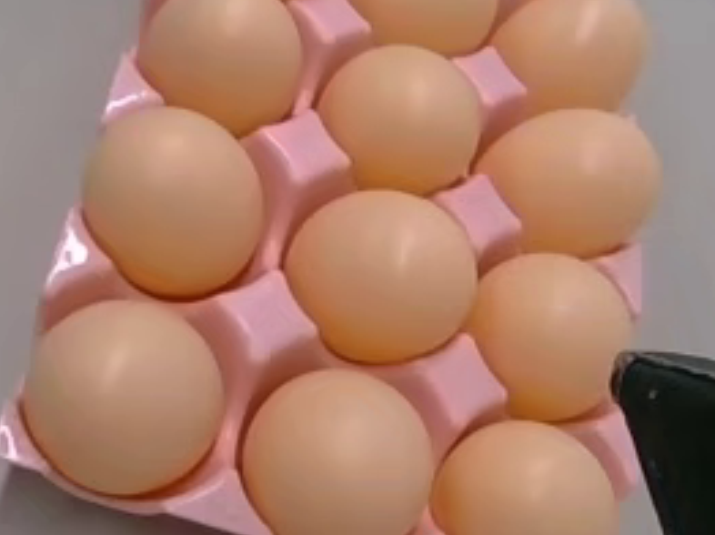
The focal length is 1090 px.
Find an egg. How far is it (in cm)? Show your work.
Position in the image: (339, 454)
Endpoints: (257, 507), (420, 425)
Size in the image = sqrt((420 - 257)^2 + (507 - 425)^2) = 182 px
Physical size ≈ 3.7 cm
Distance from the camera = focal length * physical size / size in the image = 1090 * 3.7 / 182 = 22.2 cm
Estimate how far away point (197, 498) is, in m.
0.21
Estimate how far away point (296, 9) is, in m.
0.28
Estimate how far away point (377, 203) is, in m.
0.24
